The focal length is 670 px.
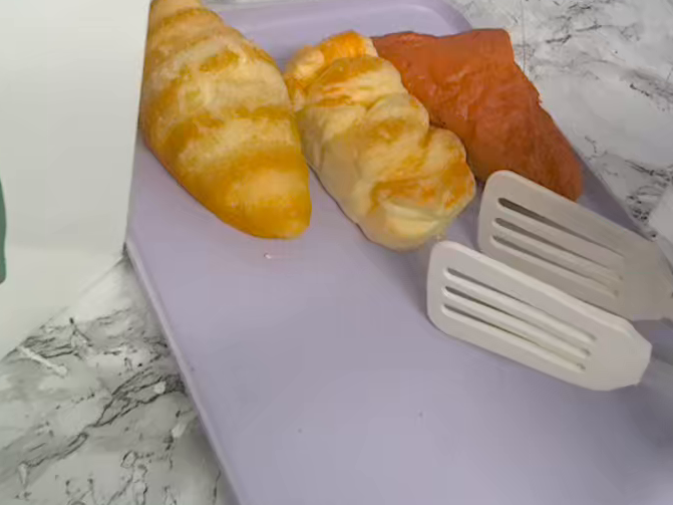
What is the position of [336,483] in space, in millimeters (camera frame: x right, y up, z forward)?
(0, -80, 264)

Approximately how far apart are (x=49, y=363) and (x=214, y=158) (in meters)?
0.10

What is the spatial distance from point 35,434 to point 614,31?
1.601 feet

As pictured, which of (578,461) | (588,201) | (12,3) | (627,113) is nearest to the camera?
(12,3)

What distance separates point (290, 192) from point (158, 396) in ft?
0.31

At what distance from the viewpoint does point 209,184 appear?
291mm

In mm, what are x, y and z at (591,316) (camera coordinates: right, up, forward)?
(99, -22, 264)

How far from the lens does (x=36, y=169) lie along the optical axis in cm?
20.4

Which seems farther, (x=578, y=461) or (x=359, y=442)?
(x=578, y=461)

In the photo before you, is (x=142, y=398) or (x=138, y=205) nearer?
(x=142, y=398)

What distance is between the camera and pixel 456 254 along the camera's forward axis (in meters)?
0.28

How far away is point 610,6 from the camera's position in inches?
21.52

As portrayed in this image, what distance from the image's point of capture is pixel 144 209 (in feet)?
0.97

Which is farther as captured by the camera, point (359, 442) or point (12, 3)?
point (359, 442)

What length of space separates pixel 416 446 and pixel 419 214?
0.10 metres

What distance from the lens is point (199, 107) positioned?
286 mm

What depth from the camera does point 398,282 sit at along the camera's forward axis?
32.2 centimetres

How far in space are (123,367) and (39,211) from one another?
0.07m

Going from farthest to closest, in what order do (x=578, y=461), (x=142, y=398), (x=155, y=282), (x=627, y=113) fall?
(x=627, y=113), (x=578, y=461), (x=155, y=282), (x=142, y=398)

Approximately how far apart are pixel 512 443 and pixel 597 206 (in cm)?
15.9

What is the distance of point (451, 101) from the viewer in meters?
0.35

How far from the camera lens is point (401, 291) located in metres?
0.32

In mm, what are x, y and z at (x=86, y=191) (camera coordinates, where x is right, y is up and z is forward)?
(-85, 20, 230)
